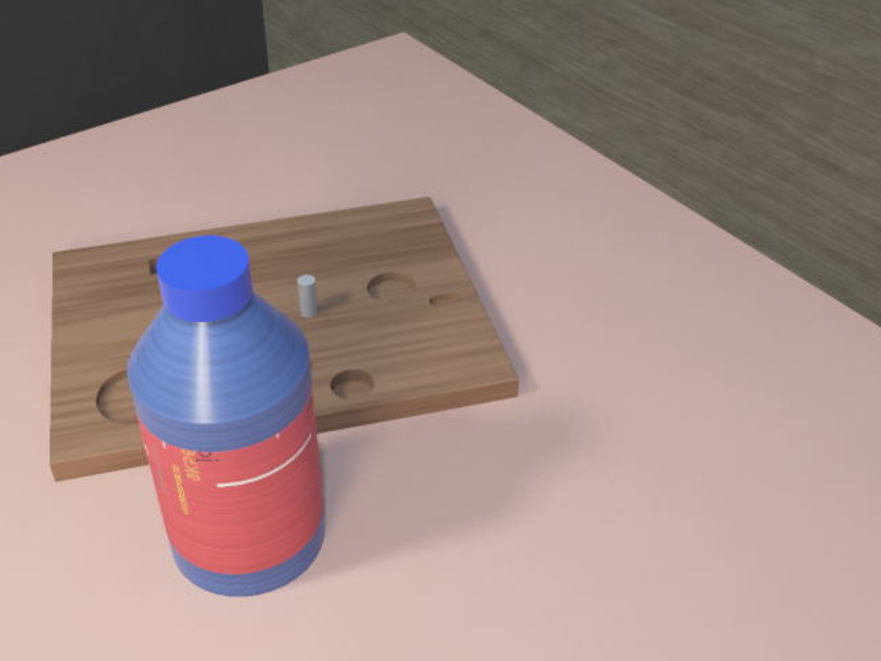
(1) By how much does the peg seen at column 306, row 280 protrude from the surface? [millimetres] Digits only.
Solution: 20
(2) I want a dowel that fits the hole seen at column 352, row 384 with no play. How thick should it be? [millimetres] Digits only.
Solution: 21
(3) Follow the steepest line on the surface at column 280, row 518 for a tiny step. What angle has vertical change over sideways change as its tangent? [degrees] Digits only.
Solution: 90
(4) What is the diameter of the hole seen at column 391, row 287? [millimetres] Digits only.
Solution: 25
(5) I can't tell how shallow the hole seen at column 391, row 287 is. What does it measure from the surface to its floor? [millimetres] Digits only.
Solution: 6
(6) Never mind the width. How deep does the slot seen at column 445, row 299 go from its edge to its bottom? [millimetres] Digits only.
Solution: 4
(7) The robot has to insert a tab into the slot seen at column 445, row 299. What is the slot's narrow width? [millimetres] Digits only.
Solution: 9
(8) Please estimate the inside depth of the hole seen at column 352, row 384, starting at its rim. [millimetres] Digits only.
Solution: 7
